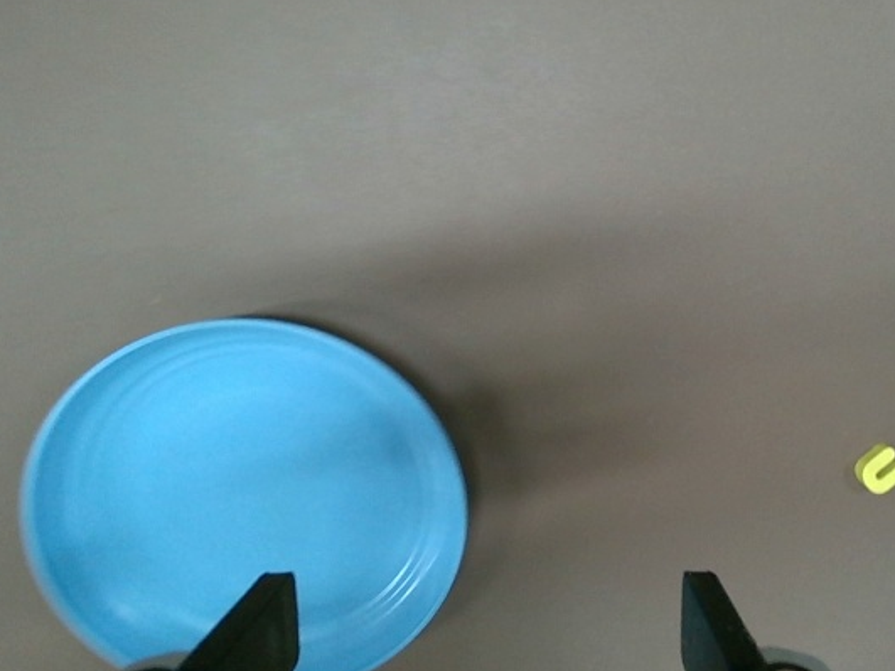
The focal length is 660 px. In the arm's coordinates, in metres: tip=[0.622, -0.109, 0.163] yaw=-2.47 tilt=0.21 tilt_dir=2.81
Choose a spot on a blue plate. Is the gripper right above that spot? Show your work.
Blue plate: at (230, 450)
Where the gripper would land: (472, 377)
Error right in the picture ~ -0.118 m
Error up in the picture ~ -0.028 m
Picture right, in the arm's axes = (cos(yaw), sin(yaw)) = (cos(-2.47), sin(-2.47)) = (-0.783, -0.622)
Picture up, in the arm's axes = (-sin(yaw), cos(yaw)) = (0.622, -0.783)
Move = error right * picture right + error up * picture up = -0.118 * (-0.783, -0.622) + (-0.028) * (0.622, -0.783) = (0.075, 0.095) m
Goal = tip + move = (0.622, -0.109) + (0.075, 0.095) = (0.697, -0.014) m
Length of the move = sqrt(0.075**2 + 0.095**2) = 0.121 m
Lined up (within 0.02 m)? 0.121 >= 0.02, so no
